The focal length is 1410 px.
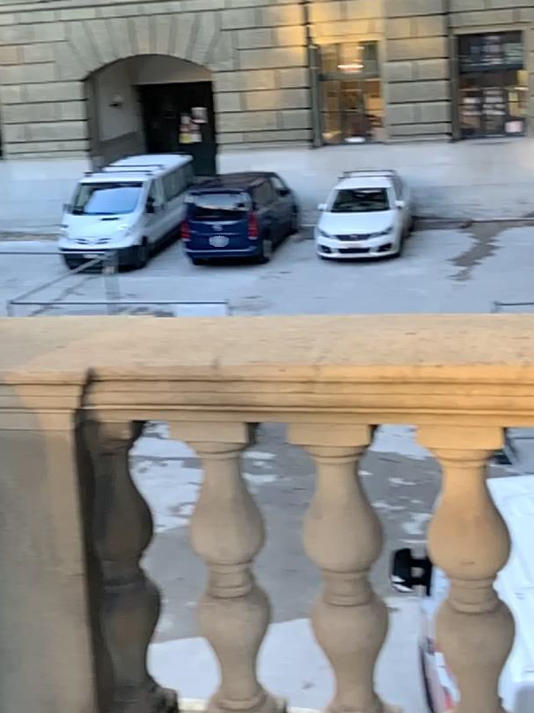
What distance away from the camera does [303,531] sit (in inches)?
102

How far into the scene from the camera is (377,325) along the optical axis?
2.44 metres

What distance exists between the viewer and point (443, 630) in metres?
2.60

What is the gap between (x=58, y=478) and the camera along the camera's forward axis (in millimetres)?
2577

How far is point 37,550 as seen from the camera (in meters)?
2.63

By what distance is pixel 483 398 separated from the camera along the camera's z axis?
236 centimetres
